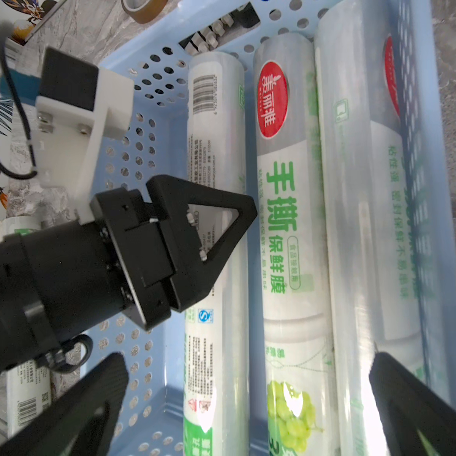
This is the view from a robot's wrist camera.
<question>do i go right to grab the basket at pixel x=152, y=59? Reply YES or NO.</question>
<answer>NO</answer>
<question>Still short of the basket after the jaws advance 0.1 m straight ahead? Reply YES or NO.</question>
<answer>YES</answer>
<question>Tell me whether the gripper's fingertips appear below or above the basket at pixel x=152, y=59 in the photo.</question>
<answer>below</answer>
